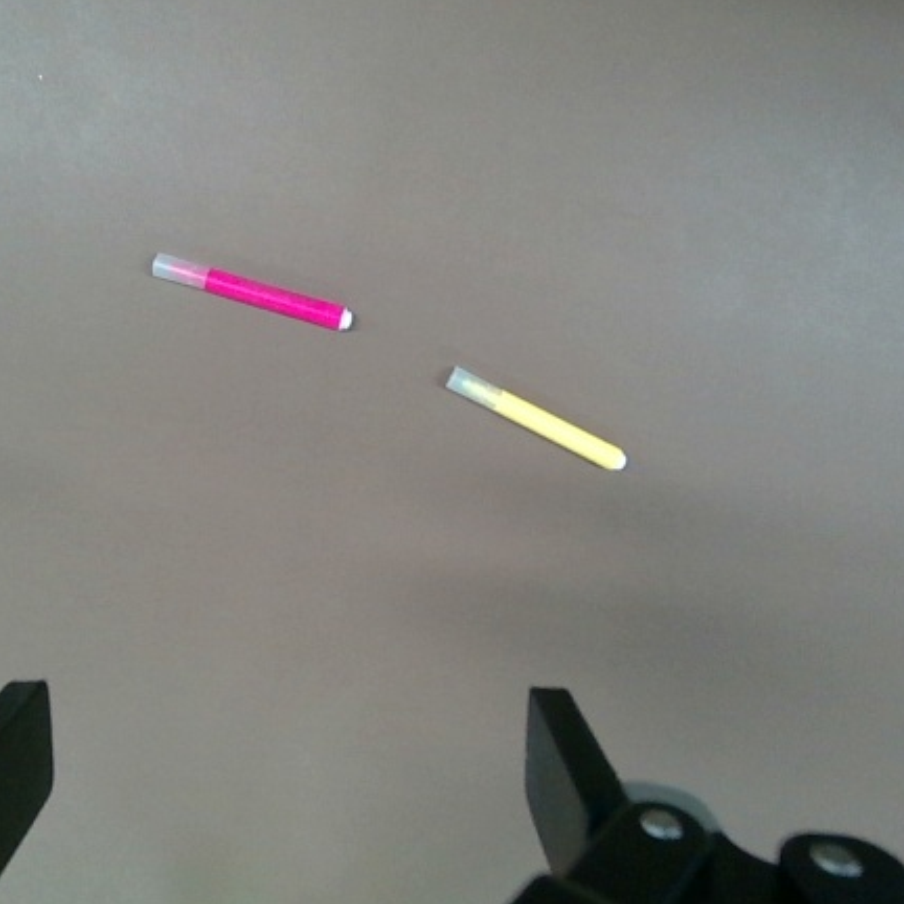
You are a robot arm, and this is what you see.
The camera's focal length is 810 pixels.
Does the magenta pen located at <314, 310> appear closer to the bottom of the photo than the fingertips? no
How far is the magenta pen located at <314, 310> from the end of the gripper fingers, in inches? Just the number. 15.4
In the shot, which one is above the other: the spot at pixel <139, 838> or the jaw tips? the jaw tips
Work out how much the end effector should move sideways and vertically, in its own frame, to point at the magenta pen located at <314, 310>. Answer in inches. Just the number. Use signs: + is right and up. [-0.4, 3.3]
